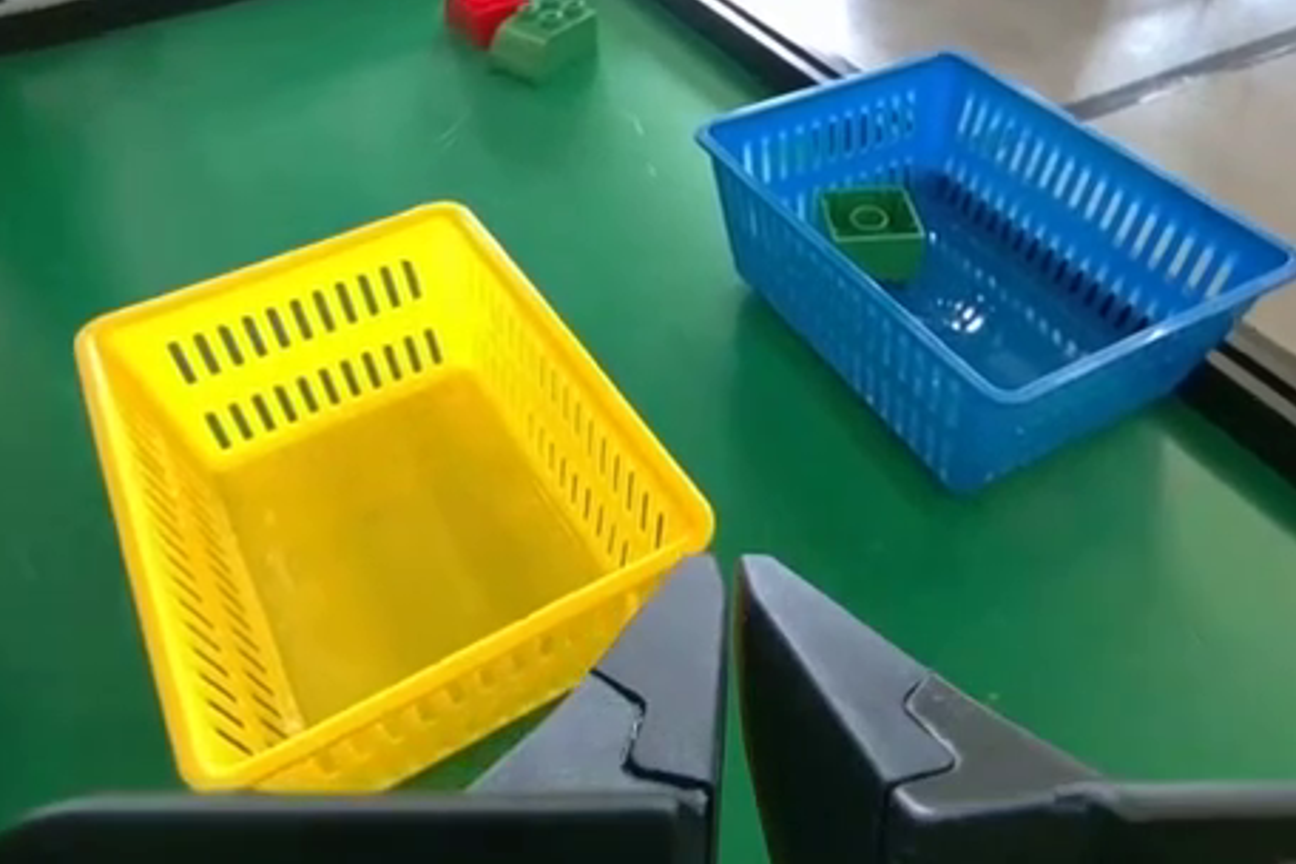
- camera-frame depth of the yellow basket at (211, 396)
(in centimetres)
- From the viewpoint of this photo, the yellow basket at (211, 396) is 26.9 centimetres away.
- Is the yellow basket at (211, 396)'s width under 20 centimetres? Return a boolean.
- True
